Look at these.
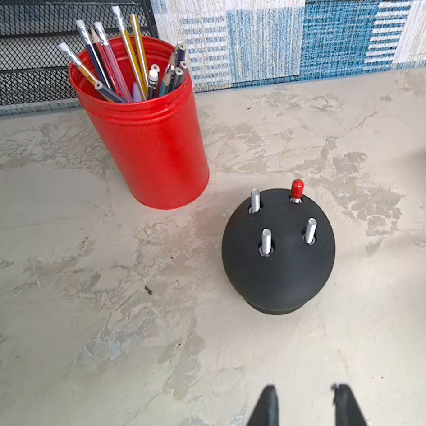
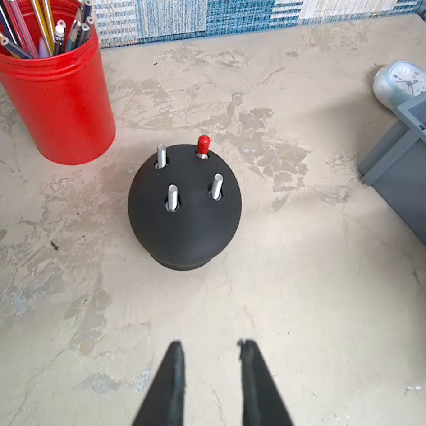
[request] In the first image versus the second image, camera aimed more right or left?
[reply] Left.
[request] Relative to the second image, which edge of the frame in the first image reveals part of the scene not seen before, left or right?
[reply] Left.
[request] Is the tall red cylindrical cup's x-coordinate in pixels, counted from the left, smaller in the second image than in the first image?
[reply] Yes.
